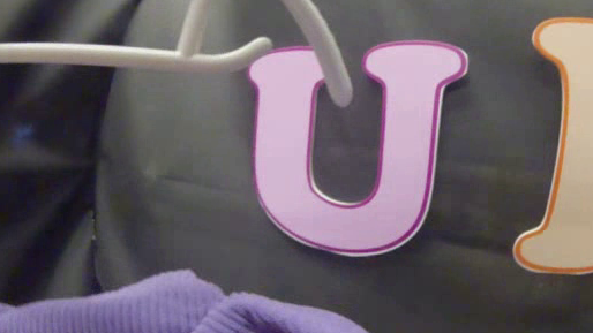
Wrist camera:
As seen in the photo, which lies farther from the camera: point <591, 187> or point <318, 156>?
point <318, 156>
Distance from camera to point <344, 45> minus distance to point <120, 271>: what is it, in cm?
roughly -13.5 centimeters
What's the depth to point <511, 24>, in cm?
roughly 32.5 centimeters
